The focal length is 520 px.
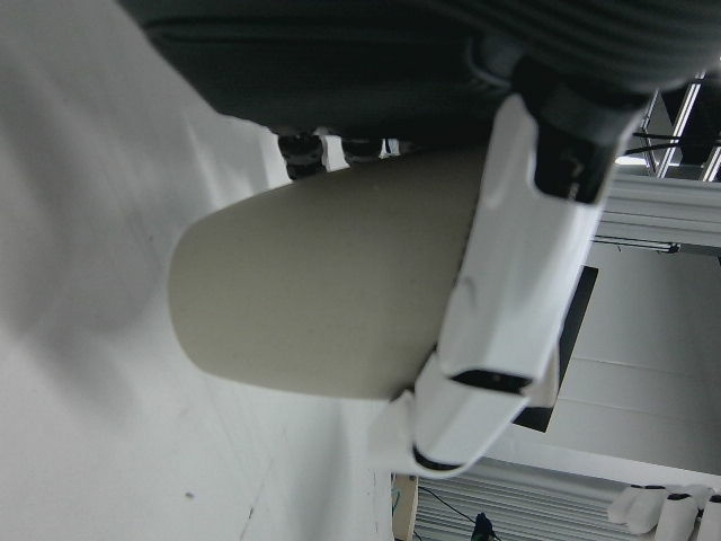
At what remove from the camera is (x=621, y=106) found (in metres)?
0.064

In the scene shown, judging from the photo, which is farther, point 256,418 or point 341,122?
point 256,418

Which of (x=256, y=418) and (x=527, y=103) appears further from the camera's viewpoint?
(x=256, y=418)

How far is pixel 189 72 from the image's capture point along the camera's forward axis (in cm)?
8.0

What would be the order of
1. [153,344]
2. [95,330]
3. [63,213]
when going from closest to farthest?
[63,213] < [95,330] < [153,344]

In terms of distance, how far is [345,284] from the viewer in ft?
0.374

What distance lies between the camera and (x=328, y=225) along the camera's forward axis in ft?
0.386

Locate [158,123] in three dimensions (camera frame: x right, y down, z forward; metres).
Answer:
(-0.078, -0.055, 0.199)

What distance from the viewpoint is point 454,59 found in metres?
0.073

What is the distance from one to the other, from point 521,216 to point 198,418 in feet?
0.756

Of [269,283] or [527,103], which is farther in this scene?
[269,283]

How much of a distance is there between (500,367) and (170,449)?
202mm

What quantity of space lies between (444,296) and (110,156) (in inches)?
5.19

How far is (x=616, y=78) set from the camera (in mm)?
60

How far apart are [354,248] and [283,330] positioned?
1.10 inches

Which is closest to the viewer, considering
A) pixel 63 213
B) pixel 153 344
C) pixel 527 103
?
pixel 527 103

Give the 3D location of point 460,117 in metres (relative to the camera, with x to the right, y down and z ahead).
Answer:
(0.017, -0.026, 0.090)

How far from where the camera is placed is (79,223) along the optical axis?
6.56 inches

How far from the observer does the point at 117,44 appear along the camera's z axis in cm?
17.3

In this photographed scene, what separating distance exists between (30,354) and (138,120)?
87mm

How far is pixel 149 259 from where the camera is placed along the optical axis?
0.205 meters

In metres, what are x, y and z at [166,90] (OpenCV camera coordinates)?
(-0.076, -0.069, 0.201)

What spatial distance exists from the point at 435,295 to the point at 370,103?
0.041 m
